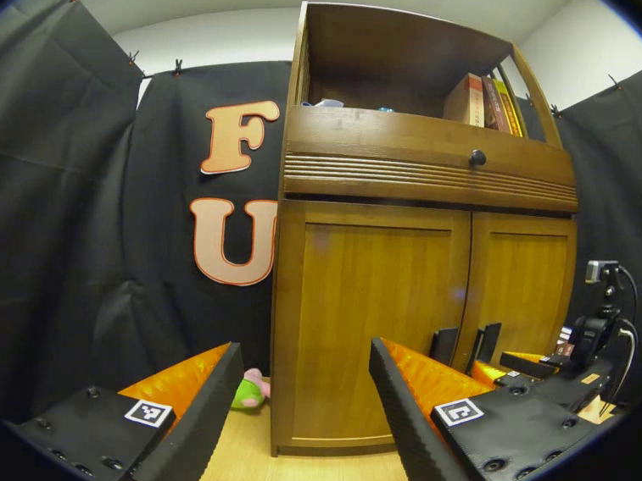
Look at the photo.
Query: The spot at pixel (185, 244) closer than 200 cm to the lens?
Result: Yes.
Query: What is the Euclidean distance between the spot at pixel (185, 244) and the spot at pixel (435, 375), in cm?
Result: 91.6 cm.
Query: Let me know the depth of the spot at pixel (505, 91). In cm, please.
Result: 50.7 cm.
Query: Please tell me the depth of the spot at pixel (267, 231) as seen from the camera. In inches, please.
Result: 33.2 in.
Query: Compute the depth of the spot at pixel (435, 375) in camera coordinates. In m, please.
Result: 0.103 m.
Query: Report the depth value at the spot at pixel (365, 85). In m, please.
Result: 0.737 m.
